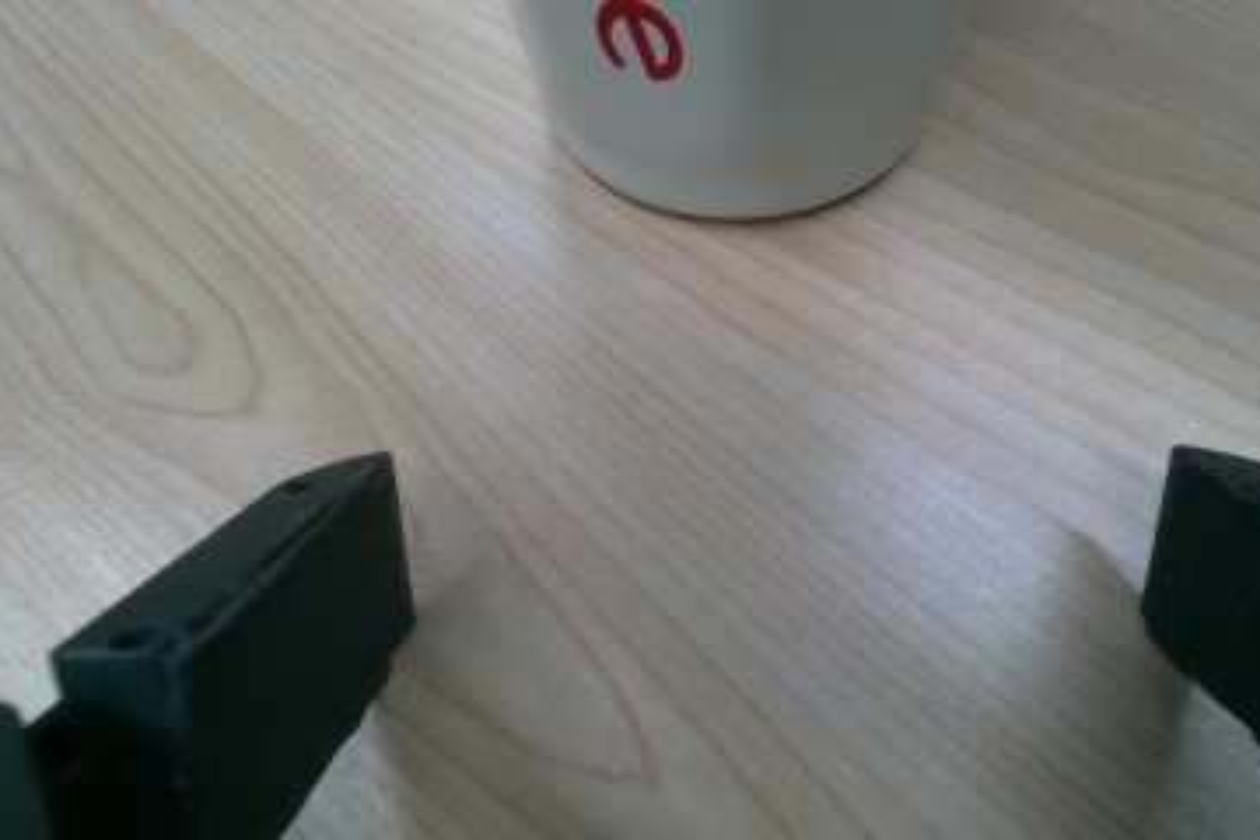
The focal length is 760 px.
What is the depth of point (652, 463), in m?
0.102
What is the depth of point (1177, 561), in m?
0.077
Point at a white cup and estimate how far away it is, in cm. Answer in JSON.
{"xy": [740, 106], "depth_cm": 9.9}
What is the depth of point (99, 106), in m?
0.132
